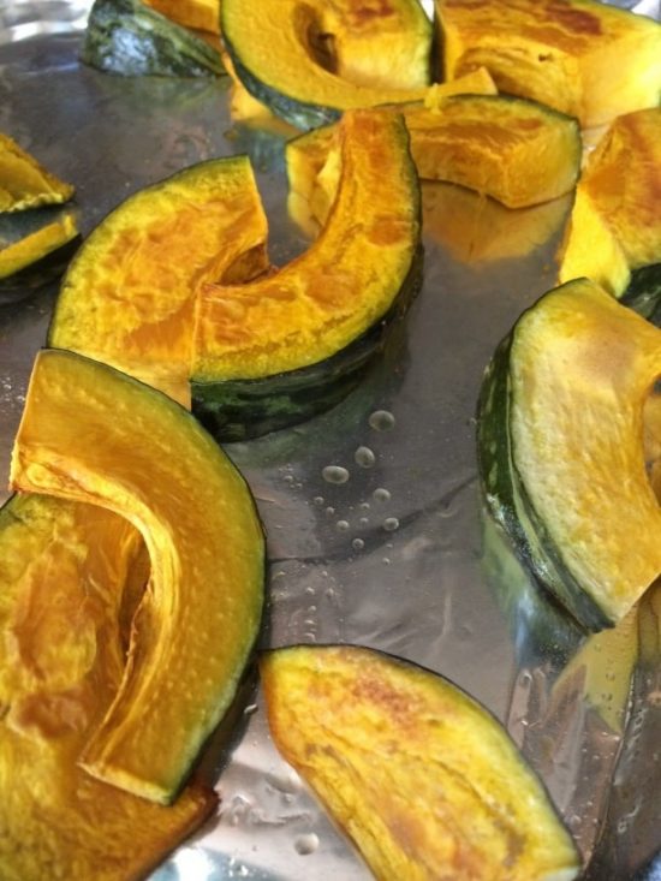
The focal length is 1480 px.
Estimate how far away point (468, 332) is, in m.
0.498
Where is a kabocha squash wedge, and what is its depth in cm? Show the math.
Pixel: (184, 555)
Endpoints: (105, 364), (177, 790)
Size in the image = sqrt((177 - 105)**2 + (790 - 364)**2) = 432 px
Physical size ~ 11.5 cm
Depth = focal length * physical size / size in the image = 1480 * 11.5 / 432 = 39.4 cm
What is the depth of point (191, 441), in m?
0.415
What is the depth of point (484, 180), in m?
0.530
